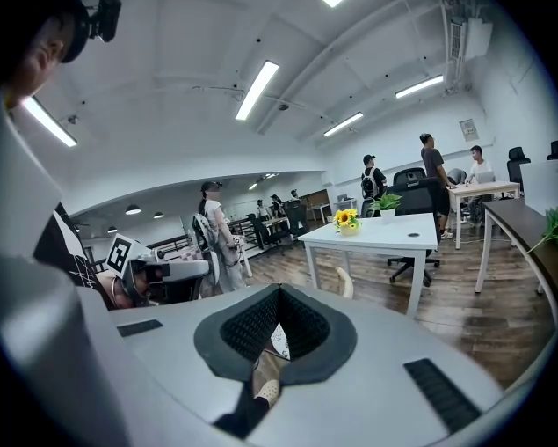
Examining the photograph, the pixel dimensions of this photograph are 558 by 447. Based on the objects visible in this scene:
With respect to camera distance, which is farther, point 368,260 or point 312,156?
point 312,156

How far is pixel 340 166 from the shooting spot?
4.711 m

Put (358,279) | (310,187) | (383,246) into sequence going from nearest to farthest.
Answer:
(383,246), (358,279), (310,187)

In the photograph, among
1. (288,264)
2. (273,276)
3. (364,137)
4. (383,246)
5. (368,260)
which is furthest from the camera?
(364,137)

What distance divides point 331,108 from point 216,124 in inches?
126.89

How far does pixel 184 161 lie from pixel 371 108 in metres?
5.135

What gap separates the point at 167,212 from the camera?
18.976 ft

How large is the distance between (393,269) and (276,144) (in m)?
4.322

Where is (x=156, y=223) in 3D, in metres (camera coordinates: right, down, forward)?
(-6.671, 0.039, 5.785)

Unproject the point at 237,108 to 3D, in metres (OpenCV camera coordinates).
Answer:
(-0.985, -2.700, 2.458)

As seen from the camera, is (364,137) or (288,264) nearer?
(288,264)

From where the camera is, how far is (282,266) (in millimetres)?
2411

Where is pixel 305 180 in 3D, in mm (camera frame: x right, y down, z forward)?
(1261, -2036, 6097)

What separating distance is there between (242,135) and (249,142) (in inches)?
11.27

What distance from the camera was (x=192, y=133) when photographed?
2.564 metres

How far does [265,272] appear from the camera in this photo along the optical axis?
232.6 cm

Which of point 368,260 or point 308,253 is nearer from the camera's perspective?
point 308,253

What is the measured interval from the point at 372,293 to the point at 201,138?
4.355m

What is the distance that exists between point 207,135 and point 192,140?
414 mm

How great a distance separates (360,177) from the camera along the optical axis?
4.186m

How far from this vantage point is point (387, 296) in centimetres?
98.6

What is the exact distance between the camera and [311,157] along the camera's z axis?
15.494 ft

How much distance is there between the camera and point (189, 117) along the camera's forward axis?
2.276 meters
